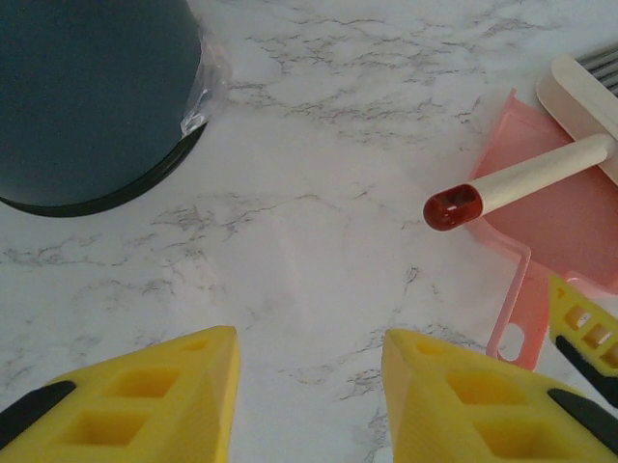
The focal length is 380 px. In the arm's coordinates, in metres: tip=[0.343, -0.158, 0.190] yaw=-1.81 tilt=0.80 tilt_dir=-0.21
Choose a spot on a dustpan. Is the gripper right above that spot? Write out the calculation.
Dustpan: pixel (570, 222)
Going straight down, the gripper lands at: (321, 343)
Error right in the picture ≈ 0.184 m
Error up in the picture ≈ 0.087 m
Picture right, in the arm's axes = (cos(yaw), sin(yaw)) = (cos(-1.81), sin(-1.81)) = (-0.237, -0.972)
Picture up, in the arm's axes = (-sin(yaw), cos(yaw)) = (0.972, -0.237)
Move = error right × picture right + error up × picture up = 0.184 × (-0.237, -0.972) + 0.087 × (0.972, -0.237) = (0.041, -0.199) m
New position = tip + move = (0.343, -0.158) + (0.041, -0.199) = (0.384, -0.357) m
Length of the move = √(0.041² + (-0.199)²) = 0.203 m
Lined up (within 0.02 m)? 0.203 ≥ 0.02, so no
